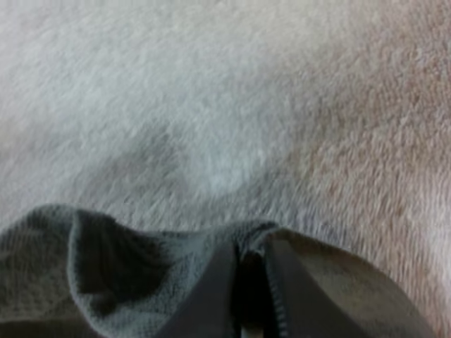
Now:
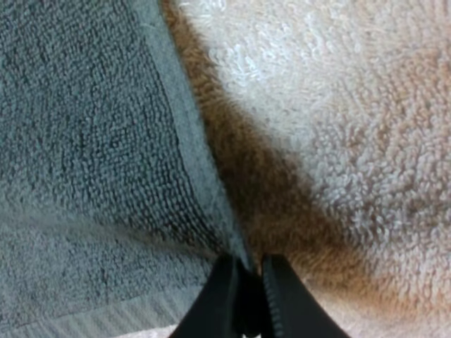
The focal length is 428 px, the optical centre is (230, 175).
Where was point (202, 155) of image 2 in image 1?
out of view
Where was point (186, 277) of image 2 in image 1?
out of view
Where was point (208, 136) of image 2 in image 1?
out of view
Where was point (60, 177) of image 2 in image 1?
out of view
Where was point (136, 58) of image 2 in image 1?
out of view
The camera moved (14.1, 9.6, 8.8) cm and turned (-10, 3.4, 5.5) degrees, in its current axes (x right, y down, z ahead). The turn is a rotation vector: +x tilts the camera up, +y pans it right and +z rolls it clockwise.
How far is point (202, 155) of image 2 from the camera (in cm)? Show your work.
Match in image 1: out of view, so can't triangulate
Estimated depth: about 13.1 cm
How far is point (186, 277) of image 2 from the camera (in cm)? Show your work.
Match in image 1: out of view, so can't triangulate
Estimated depth: about 14.3 cm
